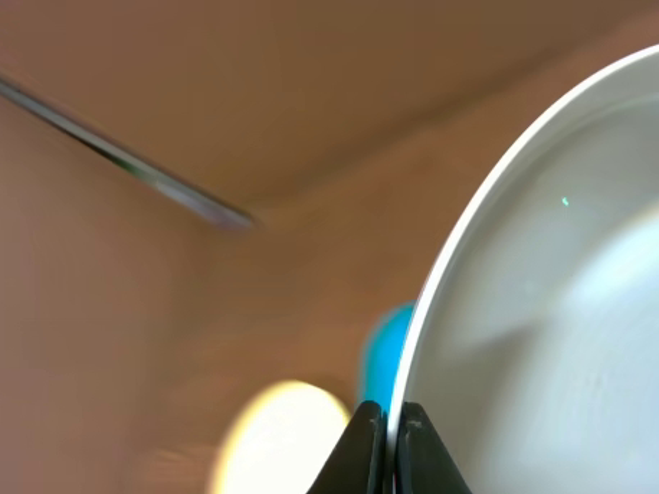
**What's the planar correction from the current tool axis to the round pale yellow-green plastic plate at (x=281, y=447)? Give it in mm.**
Left: 114mm, down: 312mm

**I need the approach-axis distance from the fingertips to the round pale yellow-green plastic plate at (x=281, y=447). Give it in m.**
0.276m

